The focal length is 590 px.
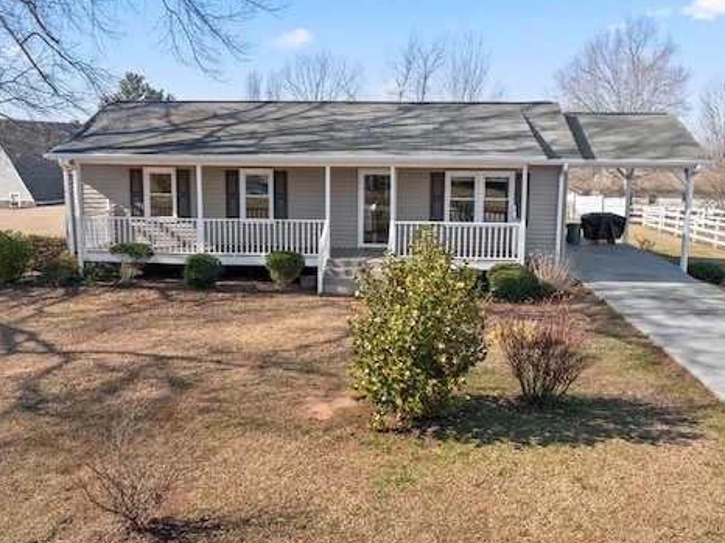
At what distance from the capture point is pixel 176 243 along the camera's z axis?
47.2ft

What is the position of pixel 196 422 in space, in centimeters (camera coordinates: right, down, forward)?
(-169, 153, 607)

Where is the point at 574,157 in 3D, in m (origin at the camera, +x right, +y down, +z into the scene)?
(4.95, -2.65, 13.56)

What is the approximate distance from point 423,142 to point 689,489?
10.4 metres

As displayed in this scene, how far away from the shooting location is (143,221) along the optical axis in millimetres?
14025

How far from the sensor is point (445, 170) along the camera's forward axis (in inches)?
556

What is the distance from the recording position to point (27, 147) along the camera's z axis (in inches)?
672

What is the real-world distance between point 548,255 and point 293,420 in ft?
29.1

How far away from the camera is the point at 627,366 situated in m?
7.59

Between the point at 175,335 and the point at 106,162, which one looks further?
the point at 106,162

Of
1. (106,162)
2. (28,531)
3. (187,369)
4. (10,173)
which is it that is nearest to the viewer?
(28,531)

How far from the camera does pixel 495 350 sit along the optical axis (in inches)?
328

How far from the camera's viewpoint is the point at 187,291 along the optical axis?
12.8 metres

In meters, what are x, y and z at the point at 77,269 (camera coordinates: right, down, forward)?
(-6.69, -0.05, 13.89)

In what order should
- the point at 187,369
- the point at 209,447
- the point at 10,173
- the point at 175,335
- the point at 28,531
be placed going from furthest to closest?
the point at 10,173, the point at 175,335, the point at 187,369, the point at 209,447, the point at 28,531

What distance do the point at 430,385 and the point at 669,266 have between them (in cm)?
1230

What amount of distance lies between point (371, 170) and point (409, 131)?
59.4 inches

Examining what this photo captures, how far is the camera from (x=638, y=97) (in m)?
39.0

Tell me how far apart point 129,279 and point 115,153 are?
2.96m

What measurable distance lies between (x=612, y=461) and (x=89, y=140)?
547 inches

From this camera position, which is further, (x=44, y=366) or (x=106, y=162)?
(x=106, y=162)

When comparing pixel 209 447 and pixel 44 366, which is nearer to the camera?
pixel 209 447

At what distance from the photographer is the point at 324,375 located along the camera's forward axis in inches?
293
